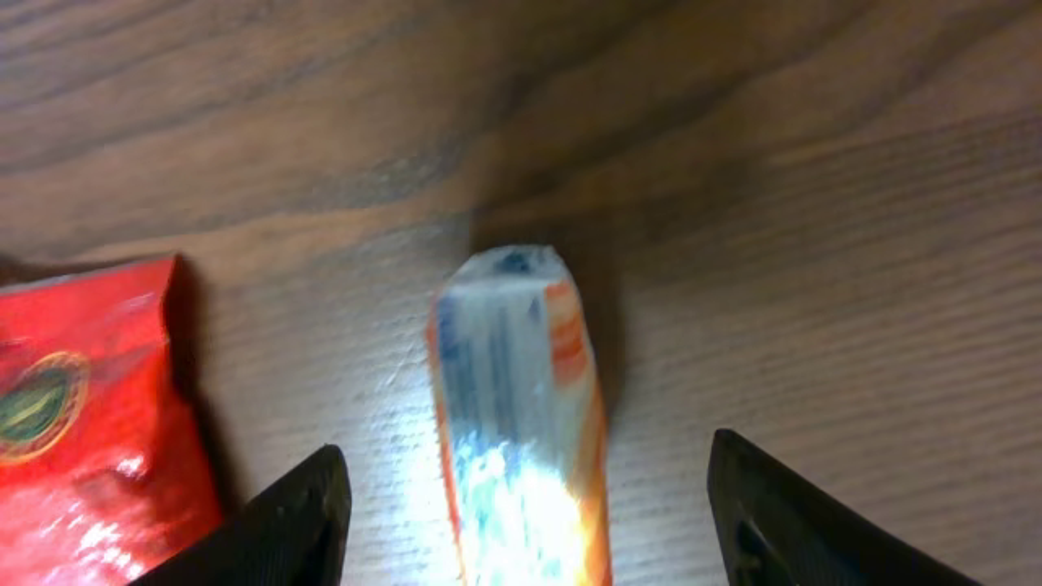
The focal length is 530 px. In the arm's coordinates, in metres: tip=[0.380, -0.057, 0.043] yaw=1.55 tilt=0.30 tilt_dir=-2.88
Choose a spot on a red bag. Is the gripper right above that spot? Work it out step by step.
Red bag: at (106, 485)
Spot straight below the gripper: (516, 477)
Gap right in the picture ≈ -0.106 m
Gap up in the picture ≈ -0.021 m
Picture right, in the arm's axes = (cos(yaw), sin(yaw)) = (cos(1.55), sin(1.55)) = (0.021, 1.000)
Picture up, in the arm's axes = (-sin(yaw), cos(yaw)) = (-1.000, 0.021)
Move = gap right × picture right + gap up × picture up = -0.106 × (0.021, 1.000) + (-0.021) × (-1.000, 0.021) = (0.019, -0.106) m
Goal = tip + move = (0.380, -0.057) + (0.019, -0.106) = (0.399, -0.163) m
Distance to move = √(0.019² + (-0.106)²) = 0.108 m
Lined up (within 0.02 m)? 0.108 ≥ 0.02, so no
